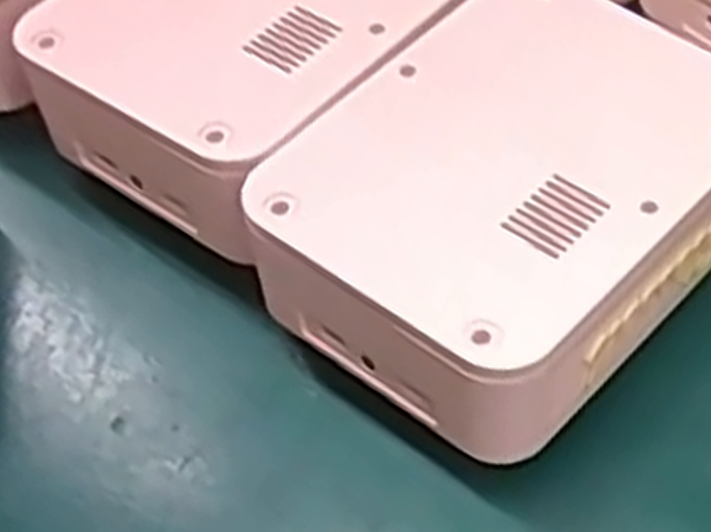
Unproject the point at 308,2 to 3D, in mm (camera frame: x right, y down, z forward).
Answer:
(-13, -76, 392)

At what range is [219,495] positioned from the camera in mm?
373

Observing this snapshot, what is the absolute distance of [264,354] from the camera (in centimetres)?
38.6

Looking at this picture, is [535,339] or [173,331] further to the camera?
[173,331]

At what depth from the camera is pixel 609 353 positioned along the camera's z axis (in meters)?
0.34

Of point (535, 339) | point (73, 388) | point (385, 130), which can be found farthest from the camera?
point (73, 388)

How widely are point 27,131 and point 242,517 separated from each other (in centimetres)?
15.4

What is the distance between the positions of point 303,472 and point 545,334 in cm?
9.0

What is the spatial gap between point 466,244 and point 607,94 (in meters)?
0.07

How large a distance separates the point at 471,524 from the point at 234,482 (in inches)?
2.74

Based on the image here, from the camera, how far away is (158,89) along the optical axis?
14.87 inches

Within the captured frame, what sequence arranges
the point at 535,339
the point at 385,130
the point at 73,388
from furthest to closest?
the point at 73,388
the point at 385,130
the point at 535,339

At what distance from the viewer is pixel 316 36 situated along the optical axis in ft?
1.26

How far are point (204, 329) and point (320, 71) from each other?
8.4 centimetres

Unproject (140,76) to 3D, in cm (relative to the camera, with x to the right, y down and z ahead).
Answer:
(-5.9, -5.2, 38.2)

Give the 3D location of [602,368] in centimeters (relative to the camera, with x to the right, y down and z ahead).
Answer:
(6.5, 2.7, 34.2)

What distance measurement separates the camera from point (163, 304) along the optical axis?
16.05 inches

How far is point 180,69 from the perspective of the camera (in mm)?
380

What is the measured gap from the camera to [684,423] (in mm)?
356

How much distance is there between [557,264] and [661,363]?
0.06m

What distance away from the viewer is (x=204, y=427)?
0.39m

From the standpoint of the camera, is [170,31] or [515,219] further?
[170,31]
